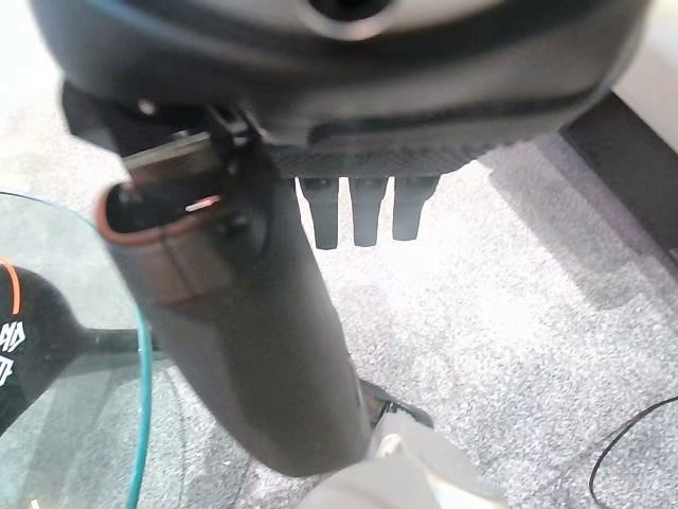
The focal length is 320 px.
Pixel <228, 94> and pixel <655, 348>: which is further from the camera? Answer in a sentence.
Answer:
As for pixel <228, 94> and pixel <655, 348>, the farther away is pixel <655, 348>.
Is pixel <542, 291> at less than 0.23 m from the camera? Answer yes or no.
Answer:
No.
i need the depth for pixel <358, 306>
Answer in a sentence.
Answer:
From the viewpoint of this photo, pixel <358, 306> is 0.554 m away.
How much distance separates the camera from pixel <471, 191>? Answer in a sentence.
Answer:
The camera sees pixel <471, 191> at a depth of 0.583 m.
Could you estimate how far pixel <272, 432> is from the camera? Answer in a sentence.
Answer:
Relative to the camera, pixel <272, 432> sits at a depth of 0.082 m.
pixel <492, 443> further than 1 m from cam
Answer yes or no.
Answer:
No.
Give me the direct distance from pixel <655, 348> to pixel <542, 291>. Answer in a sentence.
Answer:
The real-world distance between pixel <655, 348> and pixel <542, 291> is approximately 0.175 m.
